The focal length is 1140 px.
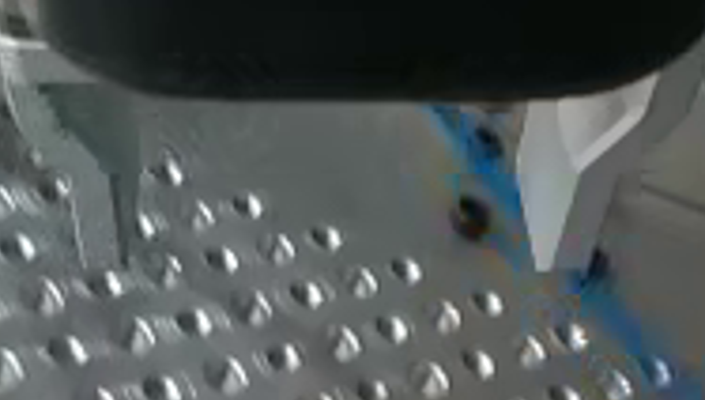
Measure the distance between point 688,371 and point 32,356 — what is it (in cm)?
15.1

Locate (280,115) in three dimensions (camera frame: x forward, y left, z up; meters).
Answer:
(0.298, 0.019, 0.022)

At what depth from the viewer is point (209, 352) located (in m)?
0.233

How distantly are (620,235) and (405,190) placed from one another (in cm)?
5.9

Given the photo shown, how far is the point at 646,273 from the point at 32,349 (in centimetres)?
15.7

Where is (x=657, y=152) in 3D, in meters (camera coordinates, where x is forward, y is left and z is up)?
(0.339, -0.087, 0.014)

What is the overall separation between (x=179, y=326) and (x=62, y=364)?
0.027 metres

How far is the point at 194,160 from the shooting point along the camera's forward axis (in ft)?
0.900

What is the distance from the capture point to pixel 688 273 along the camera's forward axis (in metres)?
0.302

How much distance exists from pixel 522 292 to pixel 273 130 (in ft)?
0.242

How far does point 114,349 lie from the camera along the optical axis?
227 mm

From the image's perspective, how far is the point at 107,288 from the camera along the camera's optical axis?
239 millimetres

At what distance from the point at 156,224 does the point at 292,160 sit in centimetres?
4.5

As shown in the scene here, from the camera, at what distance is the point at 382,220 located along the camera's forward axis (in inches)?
11.03

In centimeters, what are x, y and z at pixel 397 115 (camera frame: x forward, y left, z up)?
(31.4, -1.2, 2.3)

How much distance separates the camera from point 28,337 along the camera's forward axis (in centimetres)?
22.2

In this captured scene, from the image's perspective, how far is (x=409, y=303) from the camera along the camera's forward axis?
10.31 inches

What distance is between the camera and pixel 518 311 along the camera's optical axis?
0.272 m
